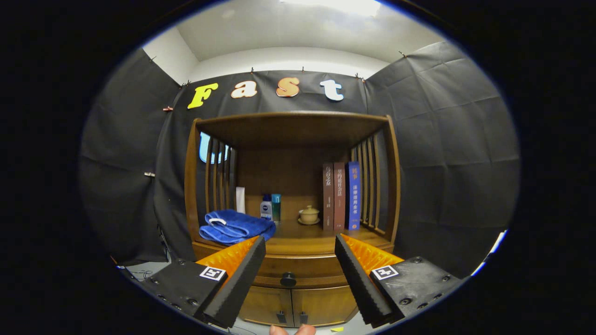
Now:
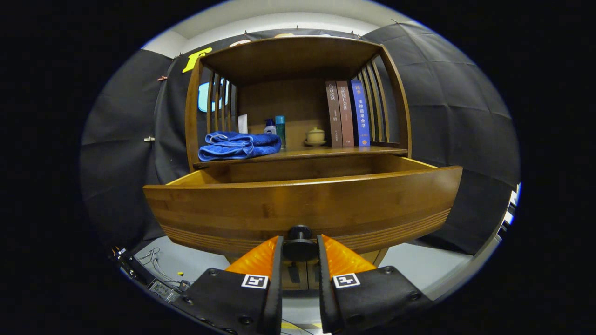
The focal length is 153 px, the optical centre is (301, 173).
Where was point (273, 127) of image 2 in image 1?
[269, 203]
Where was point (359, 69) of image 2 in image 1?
[360, 141]
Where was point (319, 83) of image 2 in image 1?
[317, 156]
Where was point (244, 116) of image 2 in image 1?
[242, 188]
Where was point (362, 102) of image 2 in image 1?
[357, 187]
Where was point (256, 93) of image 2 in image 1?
[255, 160]
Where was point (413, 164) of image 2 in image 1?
hidden
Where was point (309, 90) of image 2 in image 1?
[307, 163]
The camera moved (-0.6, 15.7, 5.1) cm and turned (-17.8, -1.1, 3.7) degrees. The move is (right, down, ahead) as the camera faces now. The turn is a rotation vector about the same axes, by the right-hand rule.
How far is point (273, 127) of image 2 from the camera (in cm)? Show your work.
Match in image 1: (269, 203)
Lens distortion: too large to triangulate
Depth by eye ≈ 55.9 cm
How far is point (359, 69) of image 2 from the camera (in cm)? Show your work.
Match in image 1: (360, 141)
Lens distortion: too large to triangulate
Depth by eye ≈ 43.2 cm
